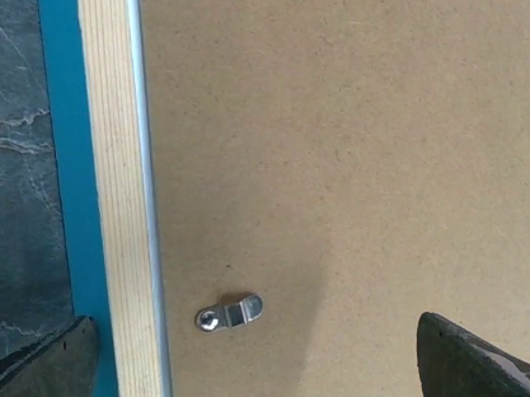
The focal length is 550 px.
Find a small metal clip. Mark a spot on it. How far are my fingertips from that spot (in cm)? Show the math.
Where the fingertips would meet: pixel (256, 329), depth ~ 14.9 cm
Small metal clip: pixel (229, 314), depth ~ 17.0 cm
Ahead = object depth - fingertip depth = 17.0 - 14.9 = 2.1 cm
Right of the fingertips ~ -0.9 cm
Down from the fingertips ~ -0.2 cm
Straight-line distance = sqrt(ahead**2 + right**2 + down**2) = sqrt(2.1**2 + (-0.9)**2 + (-0.2)**2) = 2.3 cm
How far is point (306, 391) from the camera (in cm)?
19.4
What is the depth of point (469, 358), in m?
0.111
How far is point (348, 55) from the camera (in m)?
0.182
